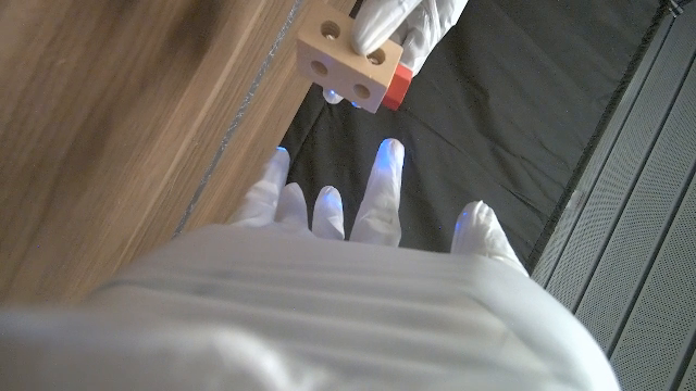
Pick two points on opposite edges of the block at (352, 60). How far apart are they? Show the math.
Real size ≈ 6.0 cm
Edges: (299, 31), (390, 81)
Size in the image = √((390 - 299)² + (81 - 31)²) = 104 px
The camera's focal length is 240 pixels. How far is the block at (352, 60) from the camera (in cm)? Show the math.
Distance from the camera = focal length · real size / size in the image = 240 · 6.0 / 104 = 13.8 cm
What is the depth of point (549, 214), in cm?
74.1
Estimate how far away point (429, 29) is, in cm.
18.6
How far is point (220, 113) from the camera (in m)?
0.33
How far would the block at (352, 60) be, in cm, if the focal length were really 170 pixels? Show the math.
Distance from the camera = focal length · real size / size in the image = 170 · 6.0 / 104 = 9.8 cm
